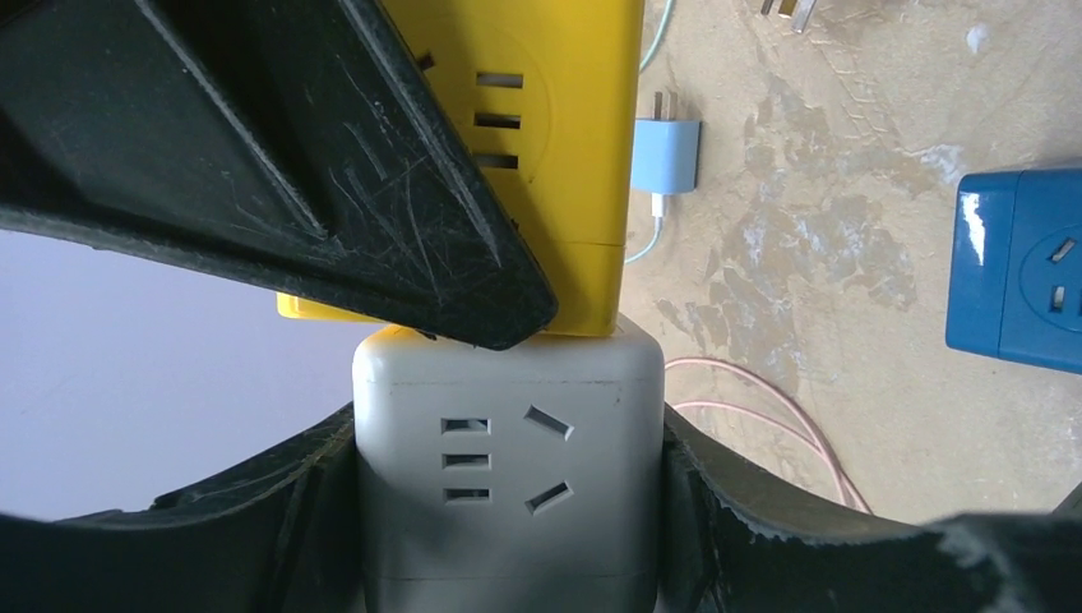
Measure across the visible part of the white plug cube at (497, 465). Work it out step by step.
Physical size: about 5.3 cm
Edges: (361, 465), (660, 465)
Size in pixels = 660 - 361 = 299 px
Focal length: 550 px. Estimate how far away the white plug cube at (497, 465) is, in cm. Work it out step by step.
Distance = focal length * physical size / size in pixels = 550 * 5.3 / 299 = 9.7 cm
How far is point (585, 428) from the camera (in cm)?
9.3
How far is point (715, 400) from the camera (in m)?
0.367
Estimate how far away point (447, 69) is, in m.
0.083
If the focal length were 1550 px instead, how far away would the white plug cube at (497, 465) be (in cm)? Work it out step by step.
Distance = focal length * physical size / size in pixels = 1550 * 5.3 / 299 = 27.5 cm
